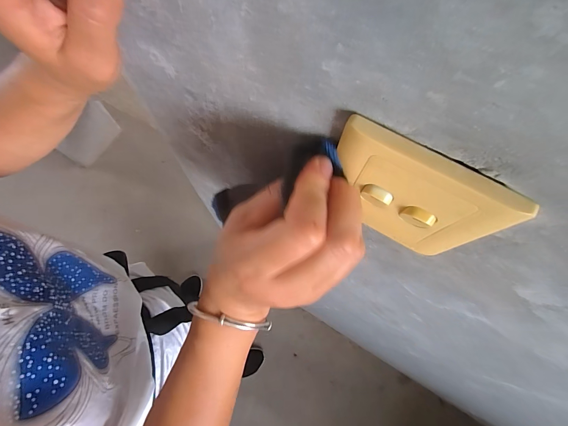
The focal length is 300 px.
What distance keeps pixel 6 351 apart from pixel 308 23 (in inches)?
10.37

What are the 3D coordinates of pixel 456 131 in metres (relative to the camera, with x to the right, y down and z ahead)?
(0.066, -0.031, 0.112)

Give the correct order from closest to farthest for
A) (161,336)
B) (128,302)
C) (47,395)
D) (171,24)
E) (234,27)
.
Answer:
1. (234,27)
2. (171,24)
3. (47,395)
4. (128,302)
5. (161,336)

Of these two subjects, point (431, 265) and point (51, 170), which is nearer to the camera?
point (431, 265)

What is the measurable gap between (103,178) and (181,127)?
5.019 feet

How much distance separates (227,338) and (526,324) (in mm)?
221

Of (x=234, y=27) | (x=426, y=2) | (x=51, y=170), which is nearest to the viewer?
(x=426, y=2)

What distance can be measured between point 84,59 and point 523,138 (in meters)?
0.194

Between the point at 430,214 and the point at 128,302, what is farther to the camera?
the point at 128,302

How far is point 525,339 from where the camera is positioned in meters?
0.242

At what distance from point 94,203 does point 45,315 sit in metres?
1.504

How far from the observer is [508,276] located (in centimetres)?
17.9

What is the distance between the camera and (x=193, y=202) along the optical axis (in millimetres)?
1497

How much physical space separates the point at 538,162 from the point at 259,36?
0.117 metres

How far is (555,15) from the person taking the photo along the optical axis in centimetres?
7.0

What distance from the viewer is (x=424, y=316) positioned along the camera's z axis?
35.6 centimetres

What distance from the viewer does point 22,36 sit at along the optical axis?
0.458 feet

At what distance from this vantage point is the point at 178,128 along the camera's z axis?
284 mm

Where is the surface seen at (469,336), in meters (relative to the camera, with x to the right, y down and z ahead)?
(0.201, 0.134, 0.320)

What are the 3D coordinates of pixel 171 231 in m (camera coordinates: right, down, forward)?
(-0.554, 0.093, 1.451)

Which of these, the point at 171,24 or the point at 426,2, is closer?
the point at 426,2

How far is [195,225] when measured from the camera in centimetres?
144.5

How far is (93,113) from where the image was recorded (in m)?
1.419
